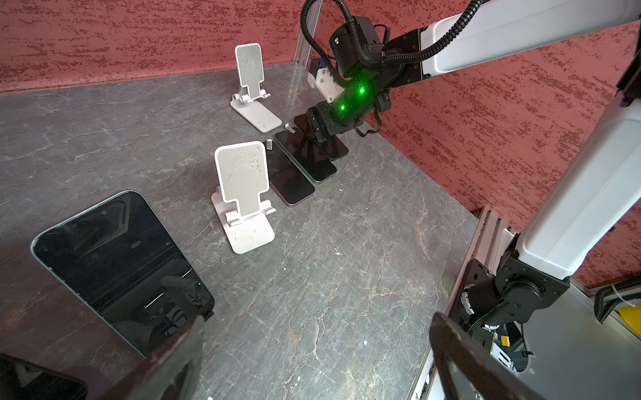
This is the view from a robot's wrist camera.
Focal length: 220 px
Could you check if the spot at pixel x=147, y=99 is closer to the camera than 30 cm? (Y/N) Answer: N.
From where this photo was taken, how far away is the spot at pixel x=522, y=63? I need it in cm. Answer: 45.9
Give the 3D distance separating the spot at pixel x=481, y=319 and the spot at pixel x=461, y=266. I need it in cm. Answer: 11.6
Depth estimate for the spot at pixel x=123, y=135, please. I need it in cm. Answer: 37.9
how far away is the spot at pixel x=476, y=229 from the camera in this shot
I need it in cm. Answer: 54.9
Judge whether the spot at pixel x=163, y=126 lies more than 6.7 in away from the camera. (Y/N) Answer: Y.
